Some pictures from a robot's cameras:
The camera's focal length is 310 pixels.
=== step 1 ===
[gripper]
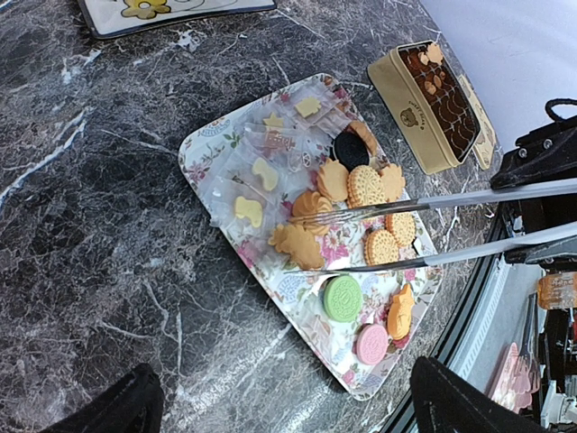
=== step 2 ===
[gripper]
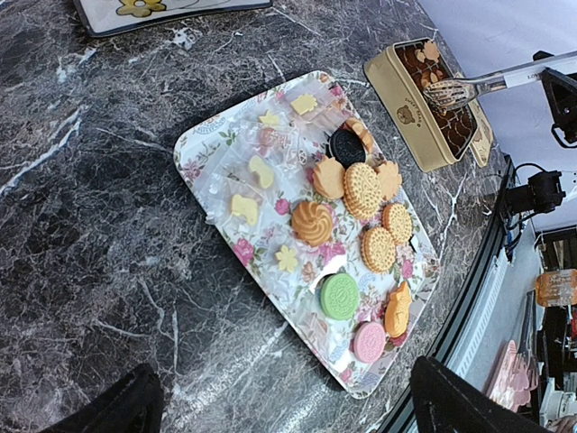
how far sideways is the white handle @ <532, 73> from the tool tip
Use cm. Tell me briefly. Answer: Maybe 28.5 centimetres right.
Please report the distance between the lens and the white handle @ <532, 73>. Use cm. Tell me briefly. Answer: 24.5 centimetres, roughly.
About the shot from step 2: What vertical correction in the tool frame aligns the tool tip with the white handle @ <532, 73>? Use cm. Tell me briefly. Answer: 13.8 centimetres up.
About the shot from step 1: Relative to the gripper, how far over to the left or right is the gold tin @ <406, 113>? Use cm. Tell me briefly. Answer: Maybe 16.3 centimetres right.
